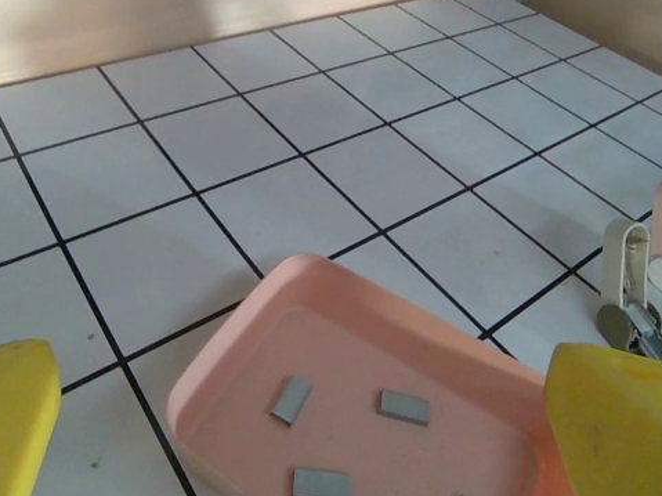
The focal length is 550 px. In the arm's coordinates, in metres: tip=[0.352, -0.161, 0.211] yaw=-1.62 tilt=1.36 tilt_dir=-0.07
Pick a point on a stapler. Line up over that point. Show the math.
Stapler: at (657, 278)
Where the gripper would land: below the picture
Error right in the picture: about 0.288 m
Error up in the picture: about 0.210 m
Picture right, in the arm's axes = (cos(yaw), sin(yaw)) = (cos(-1.62), sin(-1.62)) = (-0.049, -0.999)
Picture up, in the arm's axes = (-sin(yaw), cos(yaw)) = (0.999, -0.049)
Move = error right * picture right + error up * picture up = 0.288 * (-0.049, -0.999) + 0.210 * (0.999, -0.049) = (0.196, -0.298) m
New position = tip + move = (0.352, -0.161) + (0.196, -0.298) = (0.548, -0.459) m
Length of the move = sqrt(0.196^2 + (-0.298)^2) = 0.357 m
Lined up already (within 0.02 m)? 0.357 >= 0.02, so no
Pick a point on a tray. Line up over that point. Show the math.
Tray: at (268, 299)
Where the gripper would land: below the picture
Error right in the picture: about 0.004 m
Error up in the picture: about 0.148 m
Picture right, in the arm's axes = (cos(yaw), sin(yaw)) = (cos(-1.62), sin(-1.62)) = (-0.049, -0.999)
Picture up, in the arm's axes = (-sin(yaw), cos(yaw)) = (0.999, -0.049)
Move = error right * picture right + error up * picture up = 0.004 * (-0.049, -0.999) + 0.148 * (0.999, -0.049) = (0.148, -0.011) m
New position = tip + move = (0.352, -0.161) + (0.148, -0.011) = (0.500, -0.172) m
Length of the move = sqrt(0.148^2 + (-0.011)^2) = 0.148 m
Lined up already (within 0.02 m)? 0.148 >= 0.02, so no
